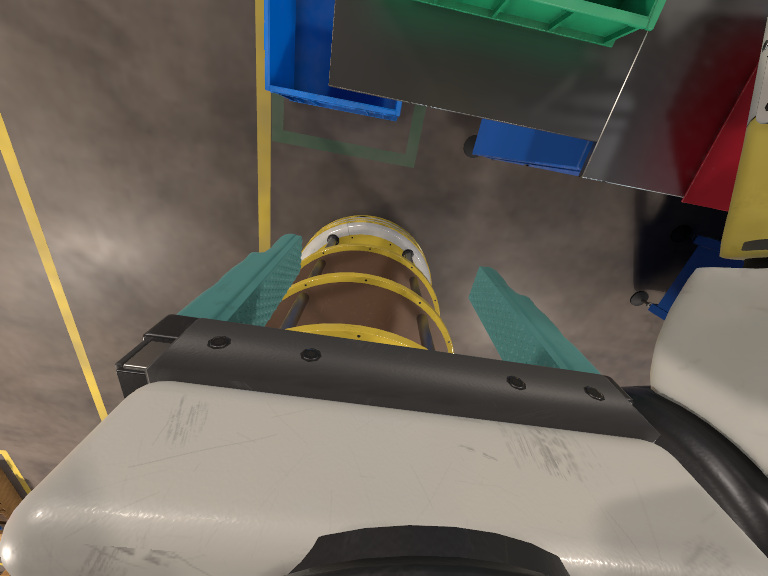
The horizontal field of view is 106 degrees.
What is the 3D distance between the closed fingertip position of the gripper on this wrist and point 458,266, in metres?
1.272

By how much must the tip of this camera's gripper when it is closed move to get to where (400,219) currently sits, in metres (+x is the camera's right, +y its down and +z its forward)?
(0.070, -0.294, 1.116)

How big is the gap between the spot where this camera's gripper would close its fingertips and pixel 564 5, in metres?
0.388

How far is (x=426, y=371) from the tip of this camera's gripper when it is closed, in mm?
120

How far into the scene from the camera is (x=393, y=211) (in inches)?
50.63

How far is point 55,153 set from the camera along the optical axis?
118.1 cm

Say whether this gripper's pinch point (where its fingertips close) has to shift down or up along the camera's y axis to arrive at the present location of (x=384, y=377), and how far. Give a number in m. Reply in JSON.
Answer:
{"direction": "down", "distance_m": 0.033}

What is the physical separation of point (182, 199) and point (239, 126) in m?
0.414

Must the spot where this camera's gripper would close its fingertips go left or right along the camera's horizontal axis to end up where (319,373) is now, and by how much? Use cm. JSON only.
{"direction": "left", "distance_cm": 1.7}

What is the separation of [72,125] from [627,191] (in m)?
2.272

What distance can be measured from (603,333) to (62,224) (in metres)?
2.703

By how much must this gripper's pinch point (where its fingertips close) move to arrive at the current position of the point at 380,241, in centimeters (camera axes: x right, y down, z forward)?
(-1.7, -17.0, 95.4)

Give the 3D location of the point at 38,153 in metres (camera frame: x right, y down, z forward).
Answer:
(-1.400, -0.545, 1.181)

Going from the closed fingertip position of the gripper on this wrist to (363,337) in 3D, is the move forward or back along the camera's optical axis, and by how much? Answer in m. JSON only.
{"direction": "forward", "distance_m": 0.310}

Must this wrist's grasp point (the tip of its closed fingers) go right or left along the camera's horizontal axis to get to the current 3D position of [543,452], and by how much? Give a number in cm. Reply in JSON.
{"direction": "right", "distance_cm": 2.6}

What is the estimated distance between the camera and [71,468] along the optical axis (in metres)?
0.039

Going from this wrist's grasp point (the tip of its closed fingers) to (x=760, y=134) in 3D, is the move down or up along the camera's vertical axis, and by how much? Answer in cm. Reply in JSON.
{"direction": "up", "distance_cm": 4.5}

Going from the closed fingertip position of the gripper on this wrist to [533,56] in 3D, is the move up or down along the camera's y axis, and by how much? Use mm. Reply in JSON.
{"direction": "up", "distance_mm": 307}

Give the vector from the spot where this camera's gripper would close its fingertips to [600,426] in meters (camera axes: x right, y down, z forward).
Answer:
(0.044, 0.043, -0.121)

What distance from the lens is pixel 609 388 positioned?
0.077 metres
